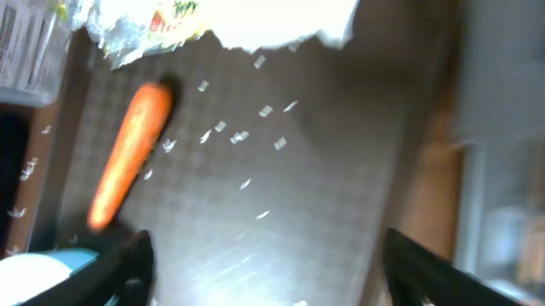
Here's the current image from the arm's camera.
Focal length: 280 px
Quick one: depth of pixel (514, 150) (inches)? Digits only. 5.8
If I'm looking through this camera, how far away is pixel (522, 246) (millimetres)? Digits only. 145
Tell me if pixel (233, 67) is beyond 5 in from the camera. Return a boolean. true
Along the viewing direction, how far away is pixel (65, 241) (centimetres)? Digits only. 25.3
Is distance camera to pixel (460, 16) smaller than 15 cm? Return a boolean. false
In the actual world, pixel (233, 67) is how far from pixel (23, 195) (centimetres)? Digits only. 23.7
